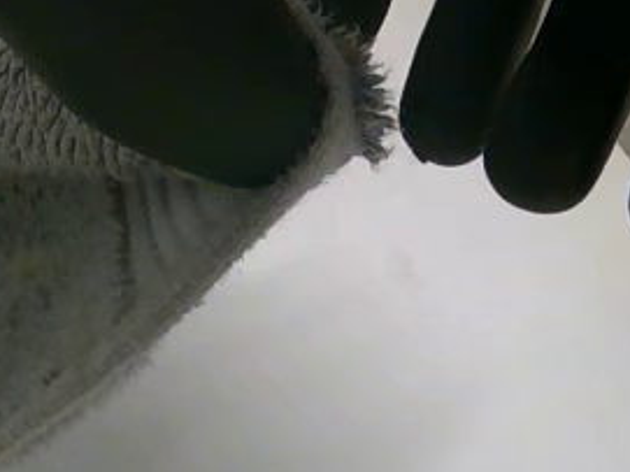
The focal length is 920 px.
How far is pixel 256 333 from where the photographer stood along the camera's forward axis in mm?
330

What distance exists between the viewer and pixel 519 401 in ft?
1.311

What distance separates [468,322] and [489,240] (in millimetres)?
69

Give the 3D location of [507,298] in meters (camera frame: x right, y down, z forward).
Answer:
(0.095, 0.031, 0.442)

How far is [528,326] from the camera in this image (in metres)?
0.440

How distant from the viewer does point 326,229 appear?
390mm

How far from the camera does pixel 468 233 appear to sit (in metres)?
0.456

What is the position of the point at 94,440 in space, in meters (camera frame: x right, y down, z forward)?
(-0.063, 0.059, 0.270)

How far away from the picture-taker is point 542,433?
1.296 feet

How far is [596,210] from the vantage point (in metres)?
0.576

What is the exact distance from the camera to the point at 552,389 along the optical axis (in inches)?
16.54

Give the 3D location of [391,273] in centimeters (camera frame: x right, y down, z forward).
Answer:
(3.4, 1.6, 39.7)

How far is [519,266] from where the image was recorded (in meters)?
0.470
